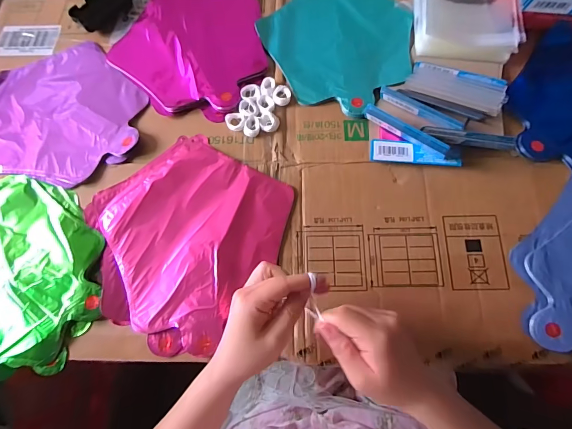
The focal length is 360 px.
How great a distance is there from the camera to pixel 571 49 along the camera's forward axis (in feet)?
1.876

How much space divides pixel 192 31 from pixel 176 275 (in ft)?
1.253

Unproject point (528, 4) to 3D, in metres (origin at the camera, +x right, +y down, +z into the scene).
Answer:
(0.303, -0.263, 0.448)

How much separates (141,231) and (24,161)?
212mm

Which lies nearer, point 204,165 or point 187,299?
point 187,299

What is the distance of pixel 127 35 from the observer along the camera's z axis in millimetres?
573

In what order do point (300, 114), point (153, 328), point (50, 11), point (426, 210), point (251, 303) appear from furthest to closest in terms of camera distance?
point (50, 11)
point (300, 114)
point (426, 210)
point (153, 328)
point (251, 303)

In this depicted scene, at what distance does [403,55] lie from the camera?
0.518 meters

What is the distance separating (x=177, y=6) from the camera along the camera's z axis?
585mm

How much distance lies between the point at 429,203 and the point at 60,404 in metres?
0.852

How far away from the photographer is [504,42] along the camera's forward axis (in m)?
0.490

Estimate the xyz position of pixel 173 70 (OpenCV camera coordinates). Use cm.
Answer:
(-16.9, -21.6, 53.4)

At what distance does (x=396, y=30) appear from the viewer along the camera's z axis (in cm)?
54.1

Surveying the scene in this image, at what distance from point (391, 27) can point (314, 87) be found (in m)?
0.163

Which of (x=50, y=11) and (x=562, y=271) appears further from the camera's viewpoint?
(x=50, y=11)

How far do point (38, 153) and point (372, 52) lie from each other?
504 millimetres

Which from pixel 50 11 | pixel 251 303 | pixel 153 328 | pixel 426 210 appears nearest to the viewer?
pixel 251 303

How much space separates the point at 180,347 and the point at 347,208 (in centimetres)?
26.1

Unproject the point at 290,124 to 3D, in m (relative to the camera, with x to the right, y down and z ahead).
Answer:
(0.006, -0.126, 0.499)

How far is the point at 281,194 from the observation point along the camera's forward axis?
1.518 ft

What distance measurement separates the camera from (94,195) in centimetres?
47.8

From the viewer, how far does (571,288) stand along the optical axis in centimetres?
41.2

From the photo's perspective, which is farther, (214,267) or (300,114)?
(300,114)
